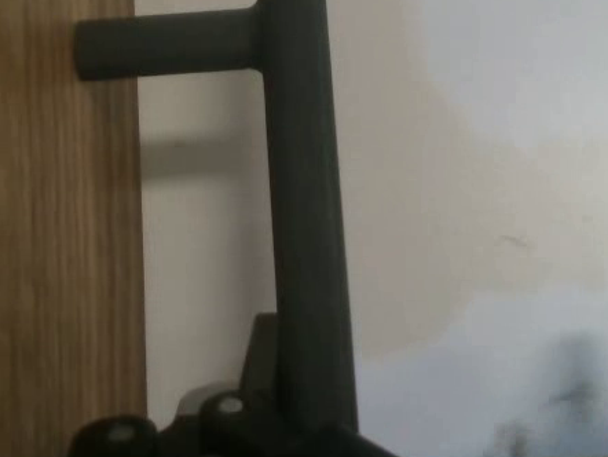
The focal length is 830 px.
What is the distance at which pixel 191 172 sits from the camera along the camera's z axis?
248 mm

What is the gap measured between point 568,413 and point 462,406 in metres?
0.028

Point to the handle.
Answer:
[303,205]

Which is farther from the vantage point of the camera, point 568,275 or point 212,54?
point 568,275

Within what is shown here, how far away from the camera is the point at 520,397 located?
229 mm

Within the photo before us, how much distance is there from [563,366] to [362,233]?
0.216 ft

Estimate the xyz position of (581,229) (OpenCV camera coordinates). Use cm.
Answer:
(7.9, 0.0, 23.6)

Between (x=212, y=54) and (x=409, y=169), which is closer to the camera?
(x=212, y=54)

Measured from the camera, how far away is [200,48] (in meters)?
0.174

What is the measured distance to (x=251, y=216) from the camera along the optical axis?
0.245 metres

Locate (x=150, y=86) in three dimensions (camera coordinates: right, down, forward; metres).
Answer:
(-0.047, -0.044, 0.253)

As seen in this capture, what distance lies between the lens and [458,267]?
23.6cm

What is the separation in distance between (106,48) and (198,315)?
0.305 feet

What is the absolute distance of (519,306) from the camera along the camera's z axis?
233mm

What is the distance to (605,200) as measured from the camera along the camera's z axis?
0.237 meters

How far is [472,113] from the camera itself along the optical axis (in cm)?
24.4

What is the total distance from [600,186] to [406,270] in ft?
0.199
